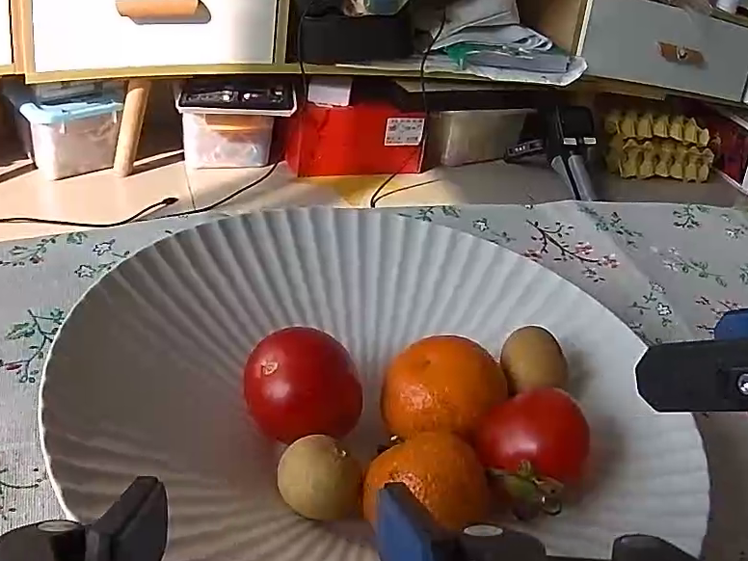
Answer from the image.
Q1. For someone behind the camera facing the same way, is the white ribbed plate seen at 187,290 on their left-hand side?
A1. yes

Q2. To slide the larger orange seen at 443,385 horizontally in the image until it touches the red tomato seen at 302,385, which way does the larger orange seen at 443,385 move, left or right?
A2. left

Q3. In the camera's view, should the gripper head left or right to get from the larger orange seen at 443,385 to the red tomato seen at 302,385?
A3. left

